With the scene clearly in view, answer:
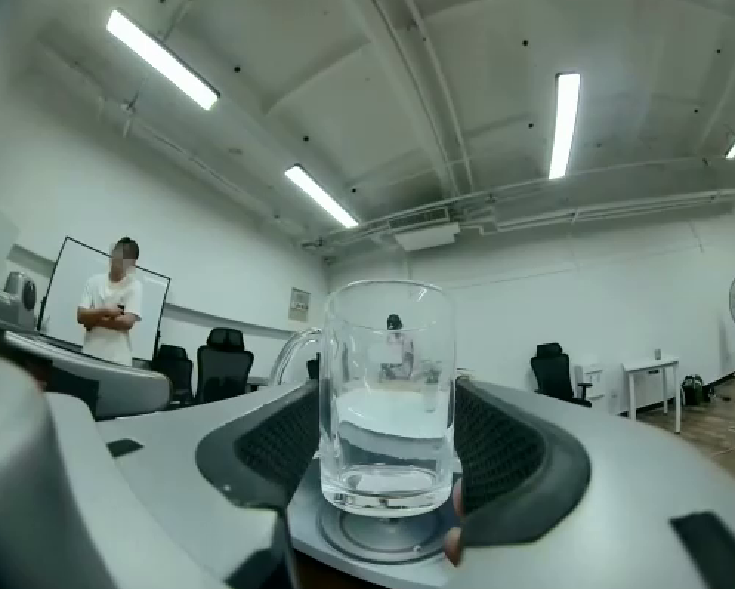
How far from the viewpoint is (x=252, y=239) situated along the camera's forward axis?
3.231m

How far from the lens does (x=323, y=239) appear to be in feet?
12.203

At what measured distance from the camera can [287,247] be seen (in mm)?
3843

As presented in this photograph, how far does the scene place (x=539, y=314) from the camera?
256.3cm

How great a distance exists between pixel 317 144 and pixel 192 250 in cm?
205.2

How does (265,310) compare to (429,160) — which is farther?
(265,310)

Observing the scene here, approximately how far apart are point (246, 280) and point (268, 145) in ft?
6.172

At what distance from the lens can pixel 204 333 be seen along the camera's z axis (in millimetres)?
2582

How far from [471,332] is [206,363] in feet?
10.411

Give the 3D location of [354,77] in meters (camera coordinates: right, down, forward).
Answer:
(-0.182, -2.091, 1.621)

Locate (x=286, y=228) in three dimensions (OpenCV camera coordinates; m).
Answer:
(-1.401, -1.102, 3.639)

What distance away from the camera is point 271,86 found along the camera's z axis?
1647 millimetres

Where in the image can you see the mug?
(386, 398)

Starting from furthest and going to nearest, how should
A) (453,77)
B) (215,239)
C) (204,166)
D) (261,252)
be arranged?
(261,252)
(215,239)
(204,166)
(453,77)

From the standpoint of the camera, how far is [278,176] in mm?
2766

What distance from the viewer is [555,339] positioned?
2374 mm

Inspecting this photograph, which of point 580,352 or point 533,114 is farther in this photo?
point 580,352

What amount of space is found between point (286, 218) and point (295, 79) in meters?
1.951
